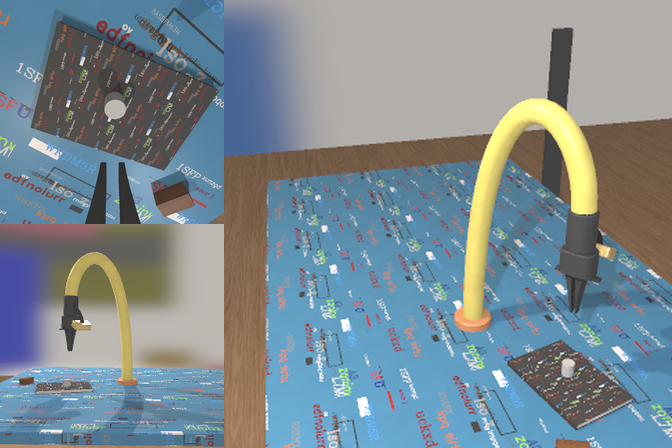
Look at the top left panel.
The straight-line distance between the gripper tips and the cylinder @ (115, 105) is 11.6 centimeters.
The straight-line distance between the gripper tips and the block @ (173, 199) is 24.9 centimeters.
